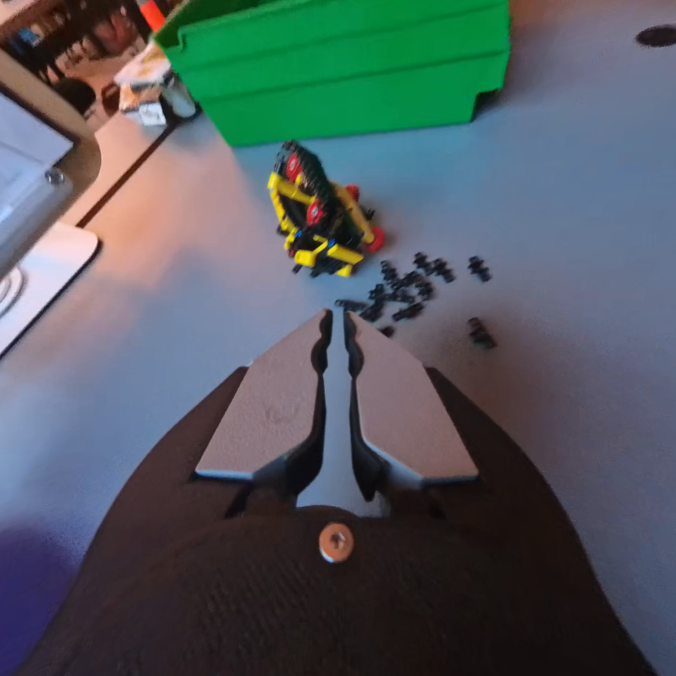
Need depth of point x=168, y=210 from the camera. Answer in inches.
12.4
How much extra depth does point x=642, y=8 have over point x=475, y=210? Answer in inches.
2.4
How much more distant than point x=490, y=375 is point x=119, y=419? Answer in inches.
1.9
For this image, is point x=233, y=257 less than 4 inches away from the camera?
no
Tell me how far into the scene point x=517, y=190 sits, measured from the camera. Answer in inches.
8.5
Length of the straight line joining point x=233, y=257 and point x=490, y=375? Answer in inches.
8.8
